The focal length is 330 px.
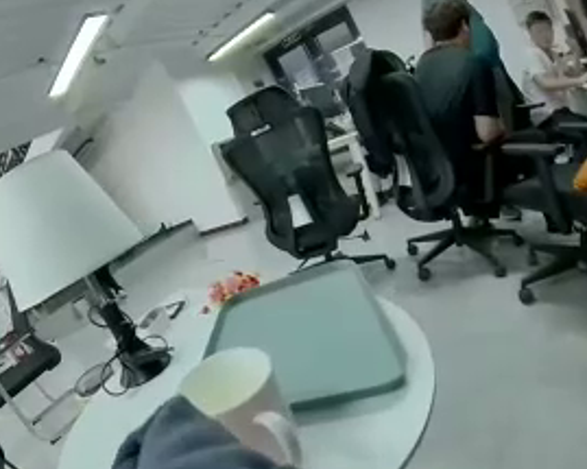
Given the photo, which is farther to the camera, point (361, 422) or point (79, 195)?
point (79, 195)

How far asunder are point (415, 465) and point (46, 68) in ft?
14.02

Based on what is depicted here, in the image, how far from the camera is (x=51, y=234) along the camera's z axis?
324mm

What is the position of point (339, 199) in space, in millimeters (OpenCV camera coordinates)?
(224, -172, 1794)

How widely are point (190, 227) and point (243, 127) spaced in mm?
3768

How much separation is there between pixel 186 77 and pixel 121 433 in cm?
513.9

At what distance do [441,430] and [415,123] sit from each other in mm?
1265

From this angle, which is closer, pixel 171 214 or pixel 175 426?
pixel 175 426

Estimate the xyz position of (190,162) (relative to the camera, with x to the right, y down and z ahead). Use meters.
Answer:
(-1.396, -1.090, 4.841)

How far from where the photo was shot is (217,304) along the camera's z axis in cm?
87.2

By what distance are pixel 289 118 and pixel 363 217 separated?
0.66 meters

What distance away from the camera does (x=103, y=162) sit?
4.96 meters

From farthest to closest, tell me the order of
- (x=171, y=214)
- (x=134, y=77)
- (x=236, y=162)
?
1. (x=171, y=214)
2. (x=134, y=77)
3. (x=236, y=162)

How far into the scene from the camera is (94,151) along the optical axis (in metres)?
4.90

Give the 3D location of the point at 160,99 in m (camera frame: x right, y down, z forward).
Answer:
(-1.680, -1.993, 4.557)

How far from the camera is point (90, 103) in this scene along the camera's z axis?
4.10m

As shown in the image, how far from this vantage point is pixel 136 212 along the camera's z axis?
5.23 metres

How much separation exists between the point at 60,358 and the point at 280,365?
166.1 cm

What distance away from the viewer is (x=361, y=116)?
1742 millimetres

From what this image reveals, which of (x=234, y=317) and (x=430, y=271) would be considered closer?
(x=234, y=317)

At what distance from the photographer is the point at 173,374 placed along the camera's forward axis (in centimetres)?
42.6

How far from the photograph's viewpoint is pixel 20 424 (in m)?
1.48

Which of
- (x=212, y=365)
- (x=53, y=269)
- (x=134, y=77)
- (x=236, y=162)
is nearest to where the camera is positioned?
(x=212, y=365)
